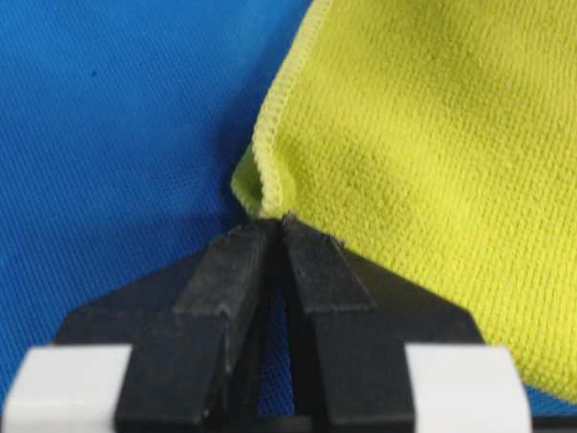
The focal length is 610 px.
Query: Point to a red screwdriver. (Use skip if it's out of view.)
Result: skip
